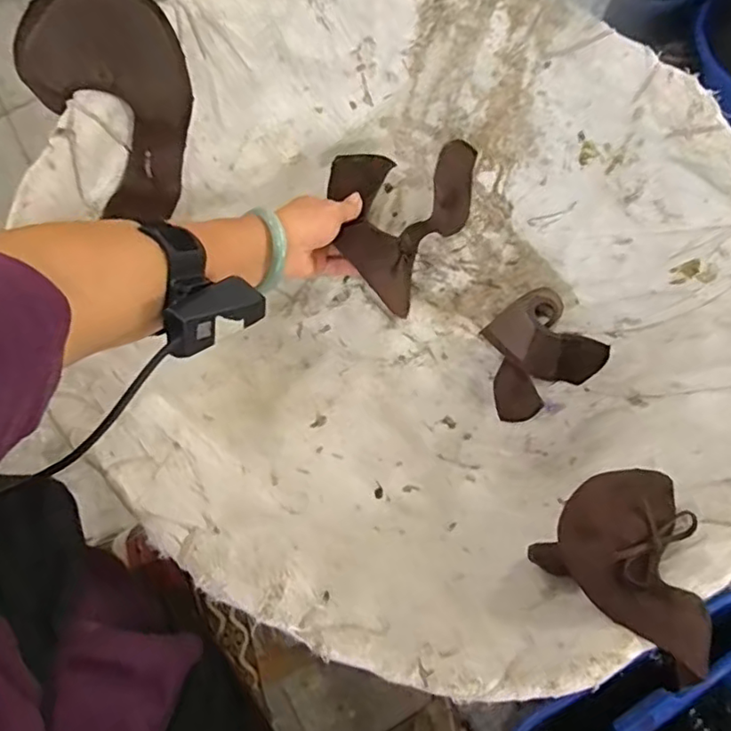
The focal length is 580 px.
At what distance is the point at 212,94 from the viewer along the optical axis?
0.536 meters

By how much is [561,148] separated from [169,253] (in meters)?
0.392

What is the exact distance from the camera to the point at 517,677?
1.142 feet

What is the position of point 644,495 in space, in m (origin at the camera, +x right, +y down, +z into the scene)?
(0.199, 0.093, 0.402)

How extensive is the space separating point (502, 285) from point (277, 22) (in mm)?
321

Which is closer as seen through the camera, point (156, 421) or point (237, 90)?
point (156, 421)

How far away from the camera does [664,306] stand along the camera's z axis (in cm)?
55.1

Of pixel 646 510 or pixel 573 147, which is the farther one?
pixel 573 147

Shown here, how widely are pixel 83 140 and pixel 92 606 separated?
34.1cm

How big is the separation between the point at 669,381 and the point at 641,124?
0.238 m

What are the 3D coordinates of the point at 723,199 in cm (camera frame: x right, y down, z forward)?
(31.5, -14.6, 49.4)

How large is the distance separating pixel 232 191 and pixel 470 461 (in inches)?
14.08

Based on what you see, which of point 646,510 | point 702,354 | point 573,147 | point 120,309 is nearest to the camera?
point 120,309

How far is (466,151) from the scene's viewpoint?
0.564 m

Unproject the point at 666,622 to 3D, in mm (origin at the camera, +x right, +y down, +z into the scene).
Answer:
(185, 158, 343)

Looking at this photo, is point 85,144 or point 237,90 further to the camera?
point 237,90

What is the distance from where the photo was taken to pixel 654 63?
19.39 inches

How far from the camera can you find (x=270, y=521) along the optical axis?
0.465 meters

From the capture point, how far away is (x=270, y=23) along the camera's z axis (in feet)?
1.703

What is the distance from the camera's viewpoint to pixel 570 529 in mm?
413

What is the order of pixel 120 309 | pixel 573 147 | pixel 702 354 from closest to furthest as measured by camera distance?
pixel 120 309 → pixel 702 354 → pixel 573 147

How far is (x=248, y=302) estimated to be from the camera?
39.6cm

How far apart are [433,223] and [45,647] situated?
1.482 ft
